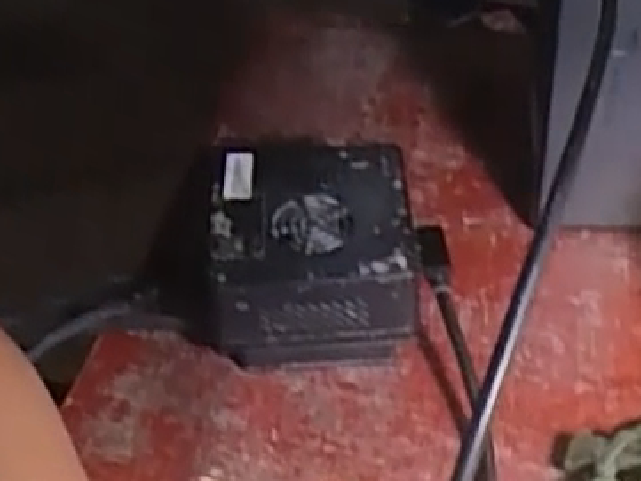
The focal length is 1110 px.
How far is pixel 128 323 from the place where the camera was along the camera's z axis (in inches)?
17.07

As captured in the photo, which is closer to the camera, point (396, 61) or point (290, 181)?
point (290, 181)

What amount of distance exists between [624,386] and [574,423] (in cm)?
2.5

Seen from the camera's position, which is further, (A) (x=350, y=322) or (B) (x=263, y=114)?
(B) (x=263, y=114)

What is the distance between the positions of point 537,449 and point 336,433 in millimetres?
72

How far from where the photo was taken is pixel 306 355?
16.42 inches

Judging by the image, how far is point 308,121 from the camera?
1.720ft

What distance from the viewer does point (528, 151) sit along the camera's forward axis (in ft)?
1.591

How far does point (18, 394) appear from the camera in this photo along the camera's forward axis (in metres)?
0.358

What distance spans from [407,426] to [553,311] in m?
0.081

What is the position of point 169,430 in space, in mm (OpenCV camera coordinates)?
(-56, 70, 408)

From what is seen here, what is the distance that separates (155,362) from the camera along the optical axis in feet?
1.404

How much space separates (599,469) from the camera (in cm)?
36.4

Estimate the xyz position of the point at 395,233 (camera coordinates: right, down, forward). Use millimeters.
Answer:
(27, -3, 404)

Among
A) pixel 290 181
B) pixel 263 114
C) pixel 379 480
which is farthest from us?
pixel 263 114

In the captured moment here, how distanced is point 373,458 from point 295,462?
2.8 cm

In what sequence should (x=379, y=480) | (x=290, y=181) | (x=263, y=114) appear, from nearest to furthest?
1. (x=379, y=480)
2. (x=290, y=181)
3. (x=263, y=114)

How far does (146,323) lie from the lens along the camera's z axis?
1.424ft

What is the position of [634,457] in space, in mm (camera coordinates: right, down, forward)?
(103, 71, 365)

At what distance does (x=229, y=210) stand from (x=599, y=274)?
0.499 feet

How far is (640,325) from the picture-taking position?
0.429 m

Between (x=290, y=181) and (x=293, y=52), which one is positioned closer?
(x=290, y=181)

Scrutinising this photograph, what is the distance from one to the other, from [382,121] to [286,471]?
196mm
